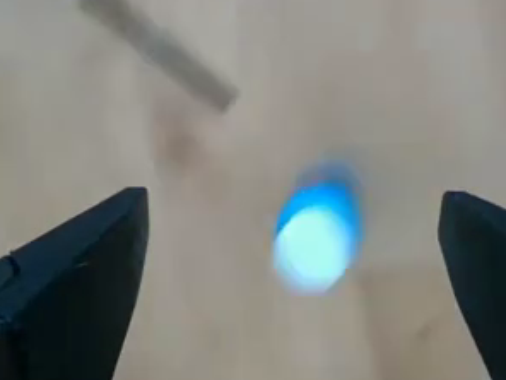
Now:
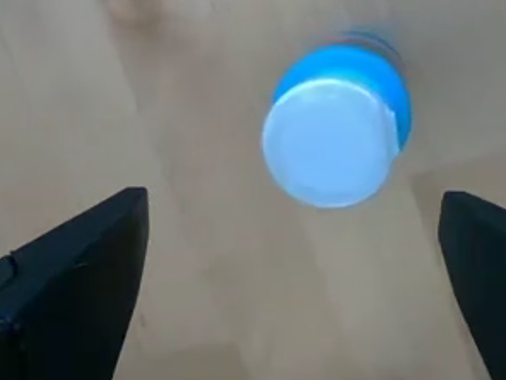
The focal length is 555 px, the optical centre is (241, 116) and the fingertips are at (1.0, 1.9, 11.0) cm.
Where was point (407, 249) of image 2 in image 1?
[349, 330]
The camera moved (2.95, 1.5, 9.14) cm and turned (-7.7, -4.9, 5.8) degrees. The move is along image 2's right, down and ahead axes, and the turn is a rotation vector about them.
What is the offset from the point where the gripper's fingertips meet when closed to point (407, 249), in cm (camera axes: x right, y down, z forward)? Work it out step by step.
Same point in image 1: (349, 330)
Lens distortion: small, but the point shifts too little to triangulate reliably
Estimated depth ~ 21.3 cm
Right of the camera = (x - centre x) * depth / focal length = (407 - 241) * 21.3 / 555 = 6.4 cm
Down from the camera = (y - centre y) * depth / focal length = (249 - 116) * 21.3 / 555 = 5.1 cm
Offset = (right, down, depth) - fingertips = (6.4, 5.1, 21.3) - (1.0, 1.9, 11.0) = (5.4, 3.2, 10.3) cm
Is that point where the fingertips would close? no
